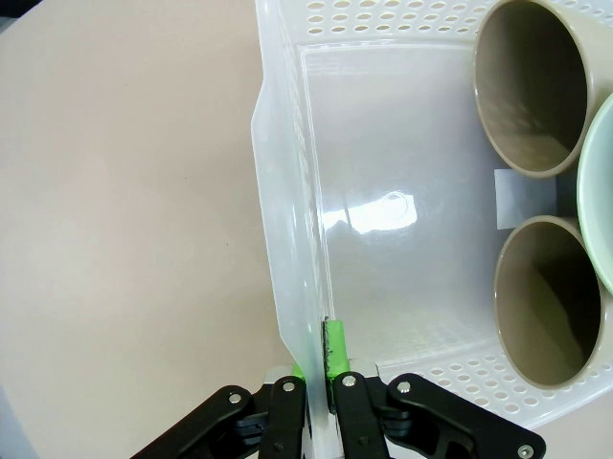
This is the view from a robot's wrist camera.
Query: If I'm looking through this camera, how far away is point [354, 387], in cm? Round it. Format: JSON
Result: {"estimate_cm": 10}
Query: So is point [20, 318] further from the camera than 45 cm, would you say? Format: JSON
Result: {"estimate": false}
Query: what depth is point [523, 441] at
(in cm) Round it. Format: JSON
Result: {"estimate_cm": 7}
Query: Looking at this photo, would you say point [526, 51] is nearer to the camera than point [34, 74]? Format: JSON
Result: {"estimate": true}
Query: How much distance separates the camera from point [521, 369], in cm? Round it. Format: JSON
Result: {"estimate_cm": 16}
